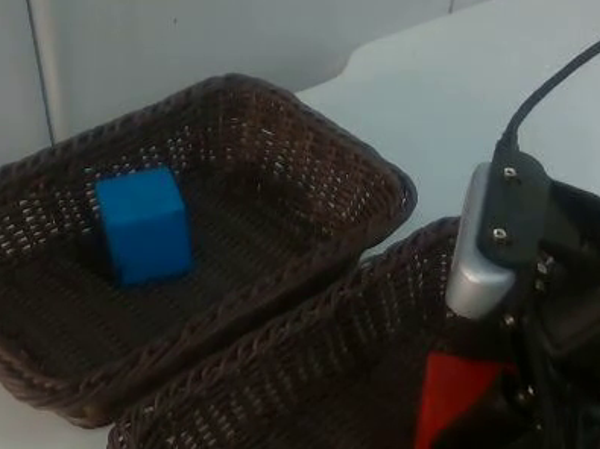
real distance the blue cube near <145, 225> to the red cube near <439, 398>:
20.8 centimetres
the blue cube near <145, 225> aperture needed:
5.1 centimetres
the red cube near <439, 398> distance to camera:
49.1 centimetres
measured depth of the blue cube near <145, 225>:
57.1 centimetres
